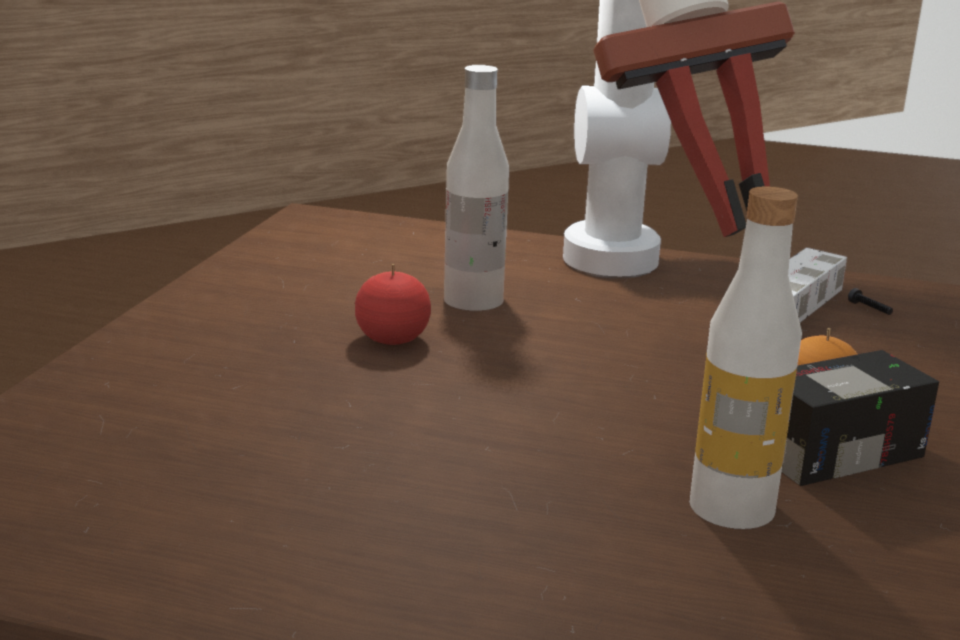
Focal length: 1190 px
Input: Camera-to-bottle at (x=476, y=201) range? No need to be exact. Tell me briefly.
Output: Looks like 44 inches.
Input: Report the depth value at the box at (x=857, y=416). No need to be exact. Tell me briefly.
Output: It's 34 inches away.
Input: Does the point at (x=535, y=102) lie beyond 300 inches of the camera? Return a boolean.
Output: False
Input: How much distance separates the camera from the bolt at (x=859, y=297)? No need to be exact. Tell me briefly.
Output: Looks like 48 inches.
Input: Pick the nearer of the point at (x=840, y=360) and the point at (x=203, y=606). Tell me briefly.
Output: The point at (x=203, y=606), it seems.
